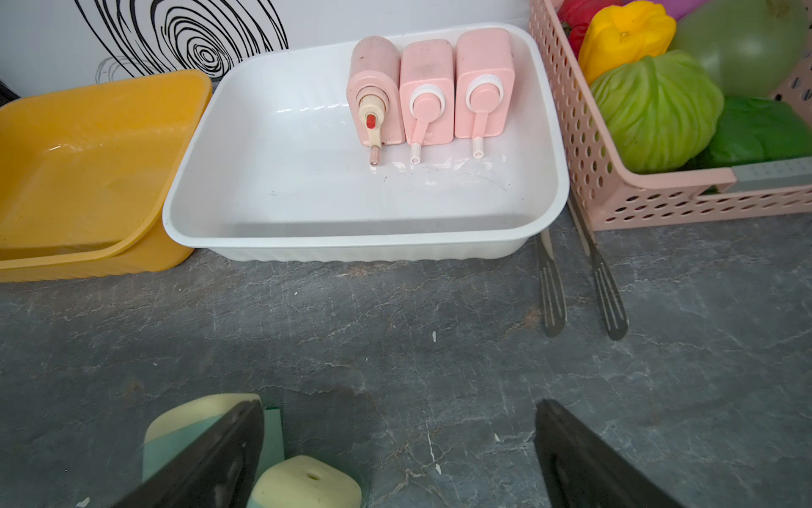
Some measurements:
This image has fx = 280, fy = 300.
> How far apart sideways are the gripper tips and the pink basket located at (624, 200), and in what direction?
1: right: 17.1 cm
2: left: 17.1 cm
1
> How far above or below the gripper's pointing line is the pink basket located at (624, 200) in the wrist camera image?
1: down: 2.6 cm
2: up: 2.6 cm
2
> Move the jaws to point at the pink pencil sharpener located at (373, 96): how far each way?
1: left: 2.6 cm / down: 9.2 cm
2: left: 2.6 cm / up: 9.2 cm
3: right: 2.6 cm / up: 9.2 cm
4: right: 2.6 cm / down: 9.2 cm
2
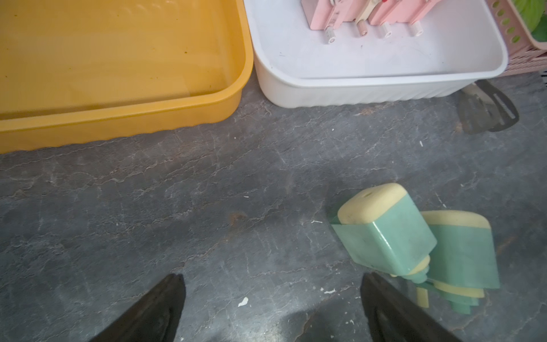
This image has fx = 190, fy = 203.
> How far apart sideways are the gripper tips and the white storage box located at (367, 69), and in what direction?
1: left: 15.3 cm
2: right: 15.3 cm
2
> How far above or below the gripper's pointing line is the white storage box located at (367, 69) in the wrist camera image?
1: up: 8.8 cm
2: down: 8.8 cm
1
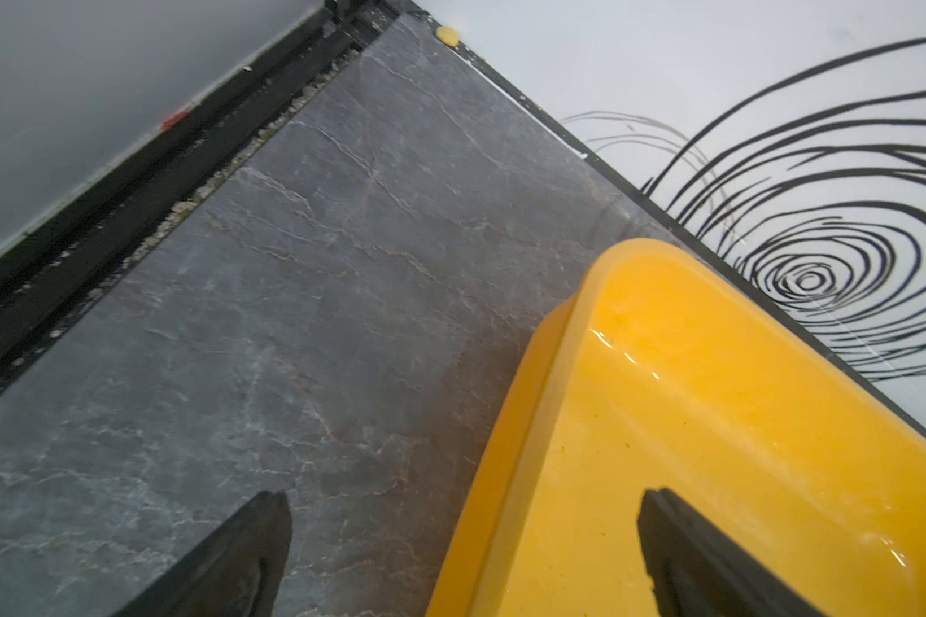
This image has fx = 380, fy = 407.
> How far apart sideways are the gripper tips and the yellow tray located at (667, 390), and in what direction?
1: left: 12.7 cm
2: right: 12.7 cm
2
